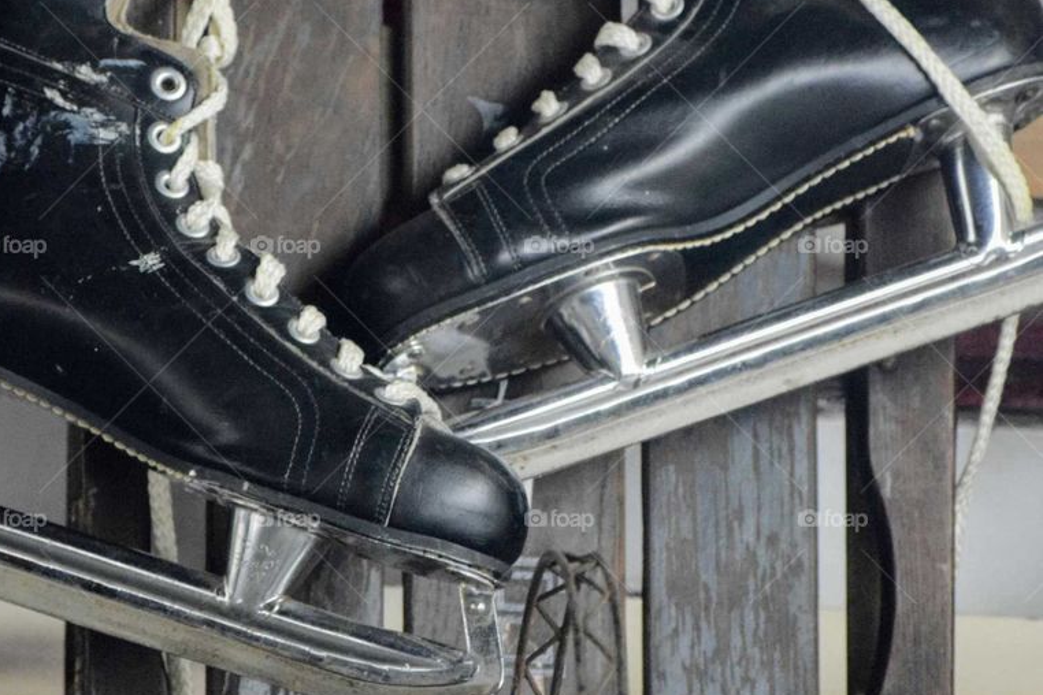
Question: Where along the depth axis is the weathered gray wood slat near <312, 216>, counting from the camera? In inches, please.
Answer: 47.8 inches

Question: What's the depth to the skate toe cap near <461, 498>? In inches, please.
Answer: 42.2 inches

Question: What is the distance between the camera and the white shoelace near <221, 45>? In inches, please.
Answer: 46.2 inches

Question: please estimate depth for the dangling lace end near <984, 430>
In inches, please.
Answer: 48.1 inches

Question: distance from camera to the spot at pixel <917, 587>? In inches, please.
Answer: 48.0 inches

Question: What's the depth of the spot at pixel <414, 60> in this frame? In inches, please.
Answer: 48.0 inches

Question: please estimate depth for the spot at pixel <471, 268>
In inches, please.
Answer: 44.8 inches

